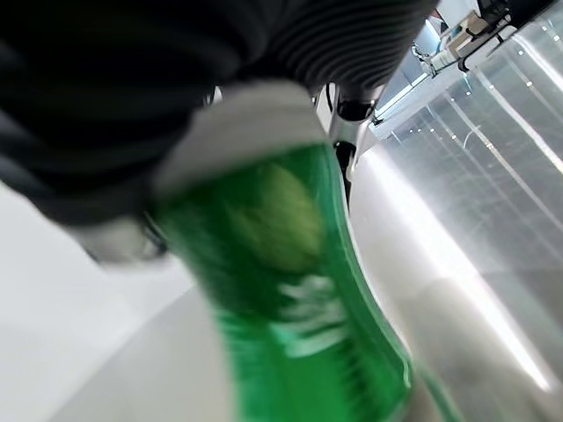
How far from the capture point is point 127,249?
9.3 centimetres

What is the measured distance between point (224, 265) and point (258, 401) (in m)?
0.06

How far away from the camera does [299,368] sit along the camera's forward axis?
94mm

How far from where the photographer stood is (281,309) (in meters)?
0.09

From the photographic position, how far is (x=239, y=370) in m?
0.11

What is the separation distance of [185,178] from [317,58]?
4.6 cm

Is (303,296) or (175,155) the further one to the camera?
(303,296)

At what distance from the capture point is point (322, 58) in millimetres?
71

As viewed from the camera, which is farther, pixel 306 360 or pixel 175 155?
pixel 306 360

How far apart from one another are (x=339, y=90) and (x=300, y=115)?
1.05 inches

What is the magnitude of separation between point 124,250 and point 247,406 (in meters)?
0.08

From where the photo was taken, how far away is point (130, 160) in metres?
0.07

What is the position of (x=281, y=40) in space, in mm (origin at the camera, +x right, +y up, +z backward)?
(3, 42, -63)

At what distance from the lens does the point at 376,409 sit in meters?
0.10

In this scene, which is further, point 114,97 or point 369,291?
point 369,291

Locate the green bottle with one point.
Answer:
(299, 291)

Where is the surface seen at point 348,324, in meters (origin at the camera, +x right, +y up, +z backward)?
(0.028, -0.035, -0.098)

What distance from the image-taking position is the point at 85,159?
6.1 centimetres
